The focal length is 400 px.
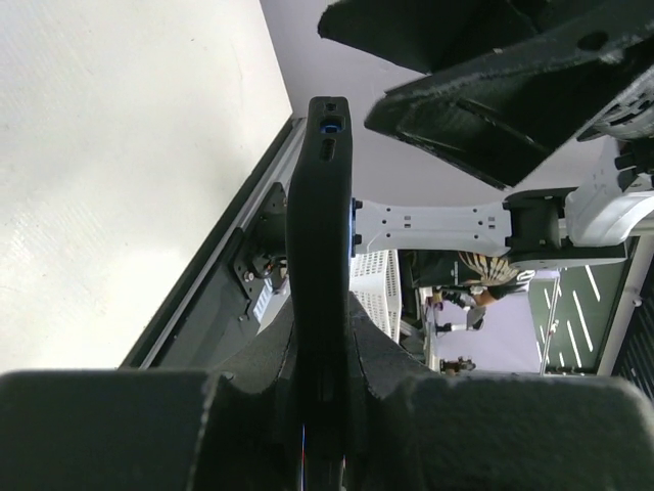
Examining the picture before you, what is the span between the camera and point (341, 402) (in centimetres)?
9.3

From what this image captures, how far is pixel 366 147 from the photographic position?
2.664 ft

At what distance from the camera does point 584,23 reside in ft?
0.48

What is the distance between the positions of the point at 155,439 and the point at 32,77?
341 millimetres

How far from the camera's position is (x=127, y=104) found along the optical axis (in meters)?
0.36

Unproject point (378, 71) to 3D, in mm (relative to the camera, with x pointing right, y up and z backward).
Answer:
(86, 313, -693)

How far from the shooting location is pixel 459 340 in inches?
158.53

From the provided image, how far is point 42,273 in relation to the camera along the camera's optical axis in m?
0.28

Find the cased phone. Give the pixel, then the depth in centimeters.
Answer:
[319,235], 7.7 centimeters

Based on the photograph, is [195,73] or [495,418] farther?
[195,73]

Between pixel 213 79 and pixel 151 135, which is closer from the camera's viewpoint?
pixel 151 135

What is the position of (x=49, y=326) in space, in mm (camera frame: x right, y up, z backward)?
(-200, -53, -283)

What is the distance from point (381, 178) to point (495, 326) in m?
3.62

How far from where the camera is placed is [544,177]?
0.74 m

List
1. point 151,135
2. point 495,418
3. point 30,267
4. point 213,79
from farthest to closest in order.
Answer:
1. point 213,79
2. point 151,135
3. point 30,267
4. point 495,418

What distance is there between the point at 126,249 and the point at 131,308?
0.05 m

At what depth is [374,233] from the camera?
0.51 m

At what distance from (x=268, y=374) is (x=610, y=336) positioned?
507.2cm
